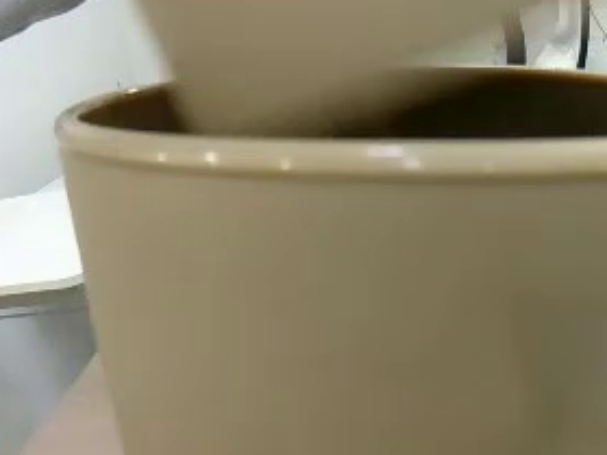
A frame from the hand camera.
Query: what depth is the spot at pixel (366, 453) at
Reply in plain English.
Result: Looks like 6.2 cm.
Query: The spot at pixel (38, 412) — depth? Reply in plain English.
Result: I'd estimate 241.1 cm.
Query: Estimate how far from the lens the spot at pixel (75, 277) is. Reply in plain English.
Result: About 109.3 cm.
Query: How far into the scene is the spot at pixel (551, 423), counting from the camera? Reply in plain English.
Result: Close to 6.1 cm.
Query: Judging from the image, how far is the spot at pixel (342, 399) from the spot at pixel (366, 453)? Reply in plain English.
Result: 0.6 cm
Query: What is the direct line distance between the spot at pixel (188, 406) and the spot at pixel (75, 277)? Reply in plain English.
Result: Approximately 107.4 cm.
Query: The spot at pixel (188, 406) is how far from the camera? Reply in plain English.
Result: The depth is 6.7 cm.
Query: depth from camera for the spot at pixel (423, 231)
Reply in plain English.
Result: Maybe 5.4 cm.
